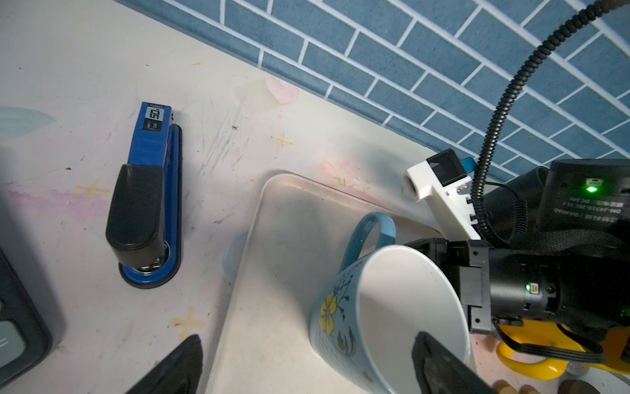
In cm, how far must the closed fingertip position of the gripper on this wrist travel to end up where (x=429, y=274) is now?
10.2

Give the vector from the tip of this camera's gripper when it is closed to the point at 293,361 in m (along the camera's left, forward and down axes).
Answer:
(0.011, 0.097, 0.066)

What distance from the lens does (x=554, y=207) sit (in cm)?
17.2

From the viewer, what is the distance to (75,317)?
156mm

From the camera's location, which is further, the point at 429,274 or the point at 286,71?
the point at 286,71

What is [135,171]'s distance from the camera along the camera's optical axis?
0.16 metres

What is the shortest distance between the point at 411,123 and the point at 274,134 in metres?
0.29

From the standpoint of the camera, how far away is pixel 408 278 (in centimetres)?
15.9

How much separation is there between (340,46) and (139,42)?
10.68 inches

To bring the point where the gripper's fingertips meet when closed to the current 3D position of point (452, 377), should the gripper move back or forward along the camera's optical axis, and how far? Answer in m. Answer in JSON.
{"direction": "back", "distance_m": 0.026}

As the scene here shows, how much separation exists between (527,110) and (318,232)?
1.403ft

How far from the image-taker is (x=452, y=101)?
0.38m

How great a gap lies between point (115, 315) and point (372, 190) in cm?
30.0

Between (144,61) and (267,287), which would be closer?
(267,287)

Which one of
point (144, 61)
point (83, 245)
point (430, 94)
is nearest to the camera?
point (83, 245)

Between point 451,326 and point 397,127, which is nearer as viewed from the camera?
point 451,326

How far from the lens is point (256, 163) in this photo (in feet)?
0.87

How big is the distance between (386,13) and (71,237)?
1.373 ft

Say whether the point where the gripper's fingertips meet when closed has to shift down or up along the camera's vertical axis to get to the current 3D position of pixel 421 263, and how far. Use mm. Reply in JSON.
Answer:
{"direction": "up", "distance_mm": 20}

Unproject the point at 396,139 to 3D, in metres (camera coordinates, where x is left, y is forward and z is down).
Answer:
(-0.160, 0.395, -0.125)

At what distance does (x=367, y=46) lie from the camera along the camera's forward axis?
13.13 inches

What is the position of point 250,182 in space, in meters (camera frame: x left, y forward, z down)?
(0.065, 0.251, -0.034)

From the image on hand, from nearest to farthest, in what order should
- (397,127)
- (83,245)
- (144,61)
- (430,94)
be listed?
(83,245)
(144,61)
(430,94)
(397,127)

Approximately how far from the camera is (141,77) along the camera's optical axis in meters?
0.26

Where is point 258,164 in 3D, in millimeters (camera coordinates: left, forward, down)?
(58, 266, -56)

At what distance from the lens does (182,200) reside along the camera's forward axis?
21.6cm

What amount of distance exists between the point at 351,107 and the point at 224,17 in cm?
24.2
